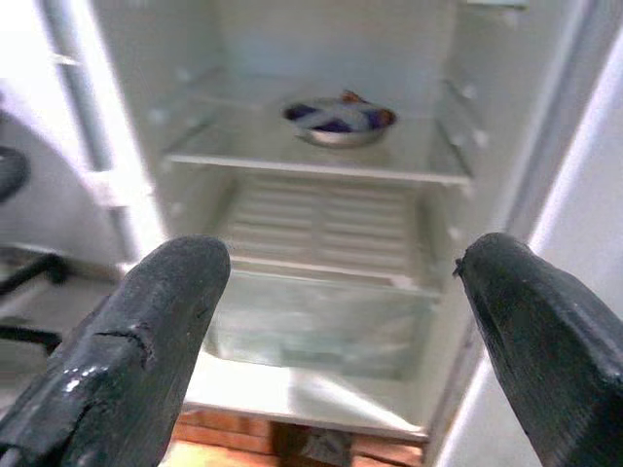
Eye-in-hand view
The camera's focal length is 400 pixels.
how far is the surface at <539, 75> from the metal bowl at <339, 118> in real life 26.8 cm.
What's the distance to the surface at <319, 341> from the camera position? 64.7 cm.
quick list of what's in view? open fridge, shelves, clear drawer, bowl with items, black gripper fingers
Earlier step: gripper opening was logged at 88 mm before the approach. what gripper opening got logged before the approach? 88 mm
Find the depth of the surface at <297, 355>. 67.3 cm.
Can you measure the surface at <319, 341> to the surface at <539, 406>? 59.5 cm.
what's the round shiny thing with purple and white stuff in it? It's a metal bowl.
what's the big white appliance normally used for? It's used to keep food and drinks cold.
